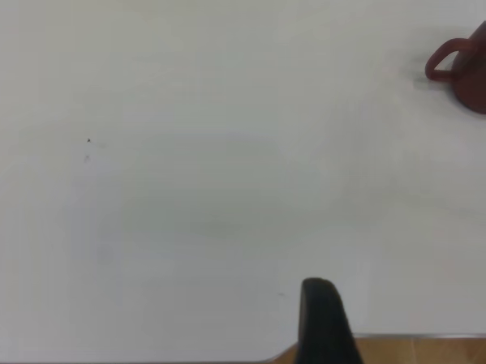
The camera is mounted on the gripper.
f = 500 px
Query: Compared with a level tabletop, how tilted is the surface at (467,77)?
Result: 89 deg
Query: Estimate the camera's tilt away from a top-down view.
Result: 27 deg
